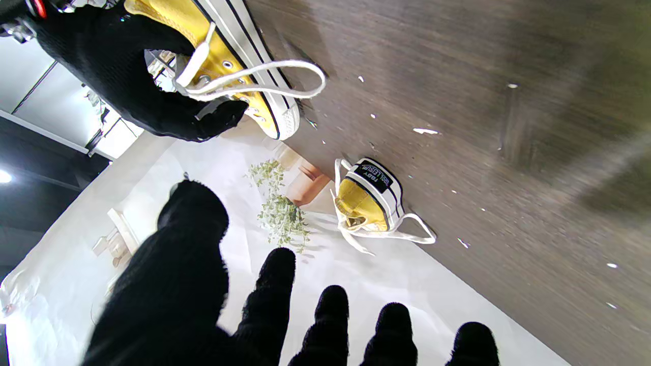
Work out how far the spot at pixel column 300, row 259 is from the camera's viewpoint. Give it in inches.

24.7 in.

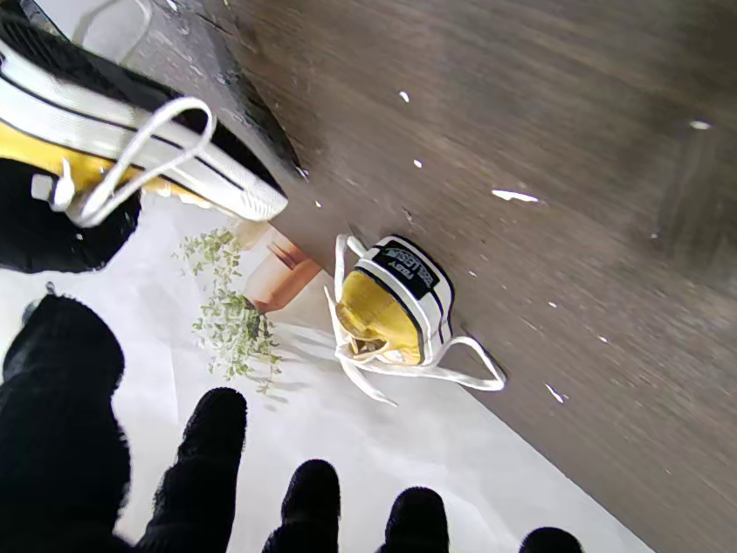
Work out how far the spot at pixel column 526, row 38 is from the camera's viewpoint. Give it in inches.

5.0 in.

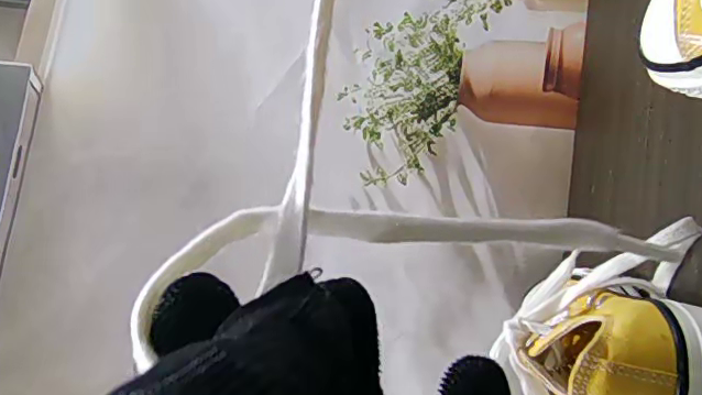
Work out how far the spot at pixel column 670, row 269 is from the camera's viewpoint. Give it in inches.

11.5 in.

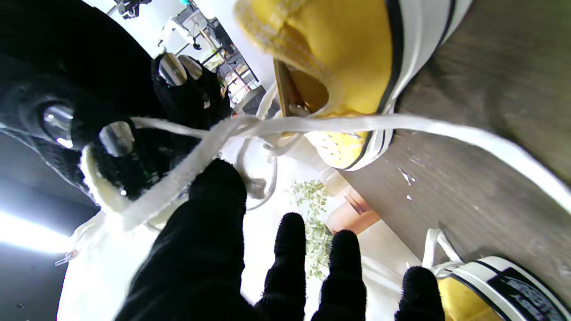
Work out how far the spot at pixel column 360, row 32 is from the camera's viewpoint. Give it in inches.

2.5 in.

